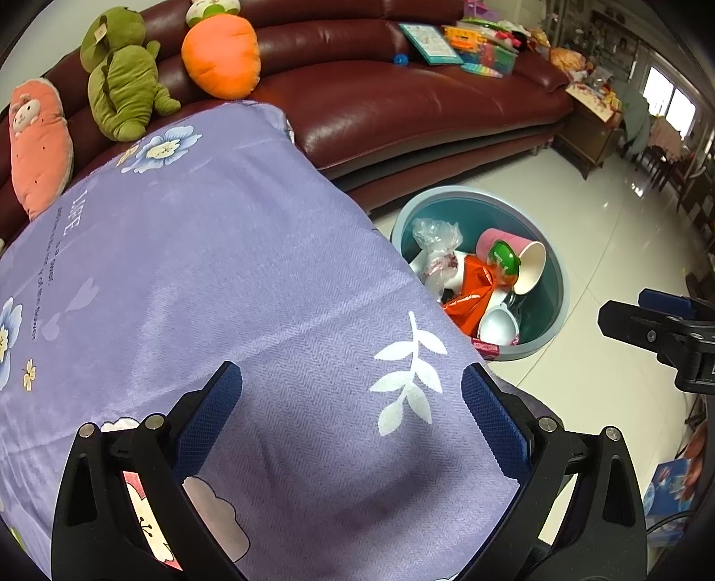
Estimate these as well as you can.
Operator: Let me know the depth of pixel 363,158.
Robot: About 546 millimetres
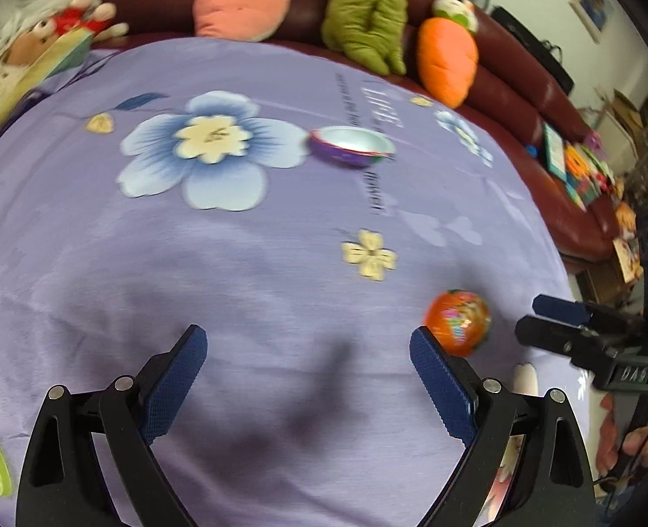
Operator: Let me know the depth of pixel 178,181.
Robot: About 166 millimetres
